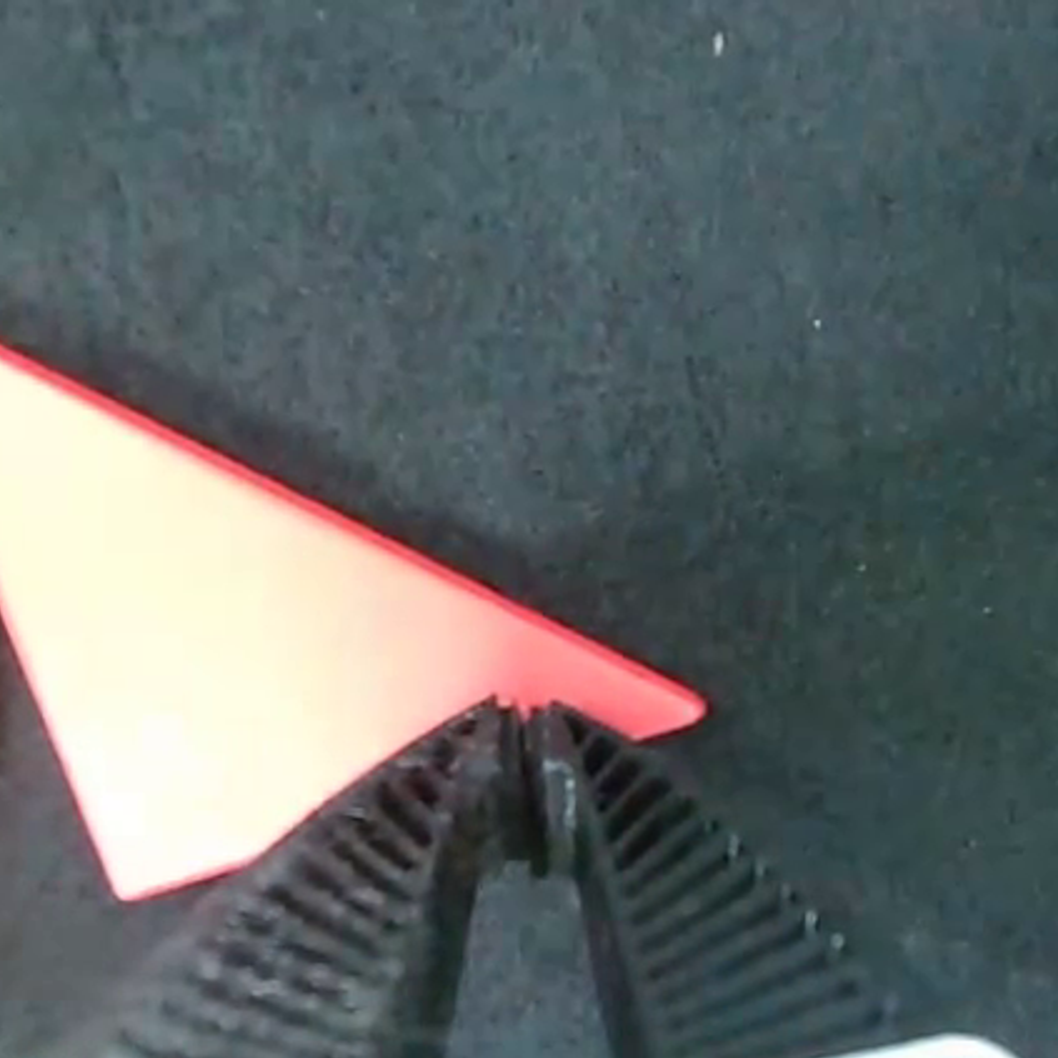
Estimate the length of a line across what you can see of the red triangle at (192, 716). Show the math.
True size ~ 4.9 cm
Edge pixels: (110, 881), (301, 499)
Size in the image = sqrt((301 - 110)**2 + (881 - 499)**2) = 427 px
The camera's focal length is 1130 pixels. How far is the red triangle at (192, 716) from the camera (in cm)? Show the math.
Distance = focal length * true size / size in the image = 1130 * 4.9 / 427 = 13.0 cm
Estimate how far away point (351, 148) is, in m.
0.124
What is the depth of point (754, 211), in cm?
12.4
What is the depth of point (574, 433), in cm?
12.8
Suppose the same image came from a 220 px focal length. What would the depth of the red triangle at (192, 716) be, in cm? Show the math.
Distance = focal length * true size / size in the image = 220 * 4.9 / 427 = 2.5 cm
